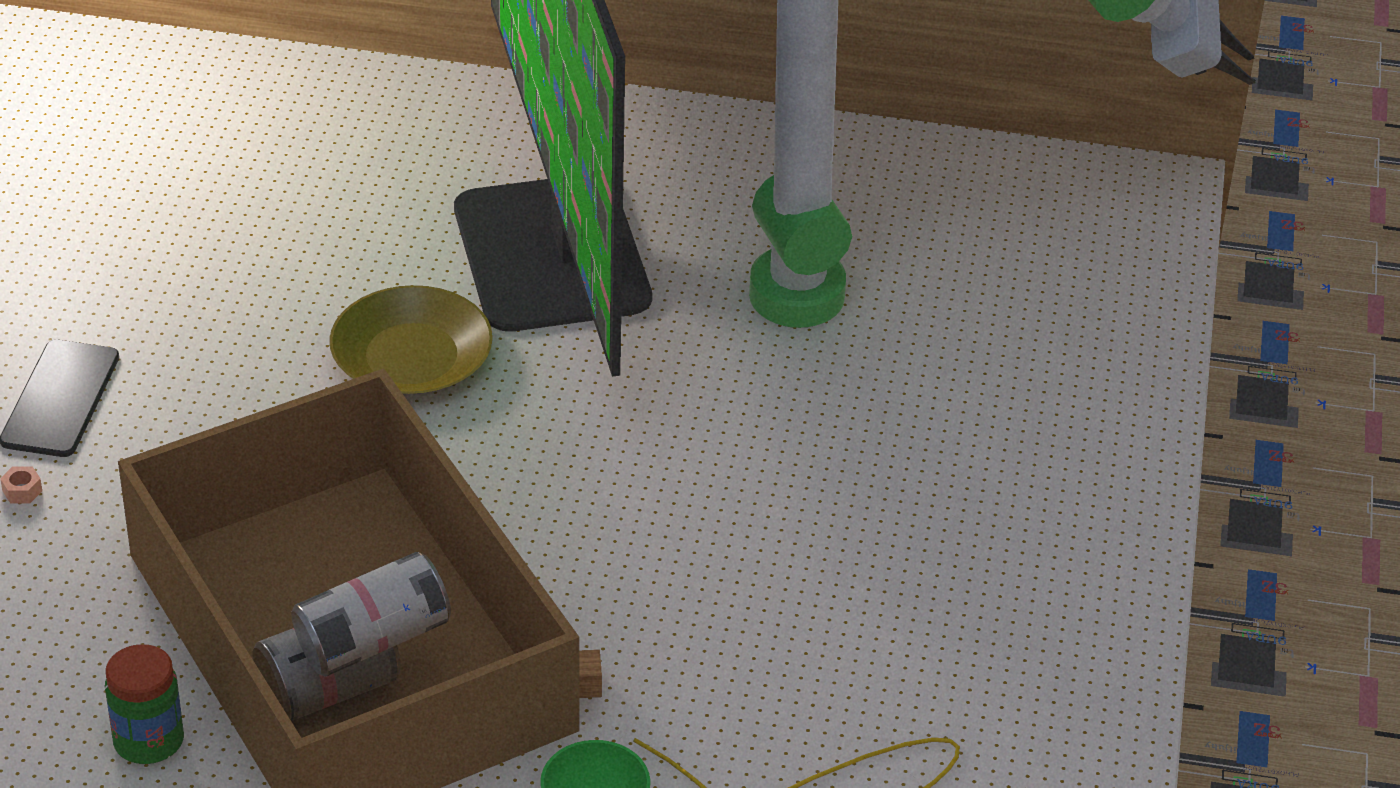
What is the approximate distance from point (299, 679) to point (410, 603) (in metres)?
0.120

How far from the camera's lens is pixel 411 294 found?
3.103 m

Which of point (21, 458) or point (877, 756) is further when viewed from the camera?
point (21, 458)

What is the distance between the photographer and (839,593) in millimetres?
2847

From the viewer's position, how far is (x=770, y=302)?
3097mm

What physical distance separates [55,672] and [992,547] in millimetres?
854

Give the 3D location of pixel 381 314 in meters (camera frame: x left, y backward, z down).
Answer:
(0.314, -3.092, -0.078)

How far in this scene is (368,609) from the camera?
103.54 inches

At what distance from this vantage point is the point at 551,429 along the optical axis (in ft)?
9.826

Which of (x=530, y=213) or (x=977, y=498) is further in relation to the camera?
(x=530, y=213)

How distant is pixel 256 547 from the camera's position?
9.398 feet

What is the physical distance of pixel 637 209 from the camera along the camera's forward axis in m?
3.241

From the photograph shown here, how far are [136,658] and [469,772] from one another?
0.975 ft

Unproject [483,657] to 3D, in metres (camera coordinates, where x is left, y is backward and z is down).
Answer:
(0.192, -2.773, 0.233)

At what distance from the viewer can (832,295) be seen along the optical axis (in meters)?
3.100

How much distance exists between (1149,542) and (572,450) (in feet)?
1.799

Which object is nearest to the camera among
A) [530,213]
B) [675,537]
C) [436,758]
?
[436,758]
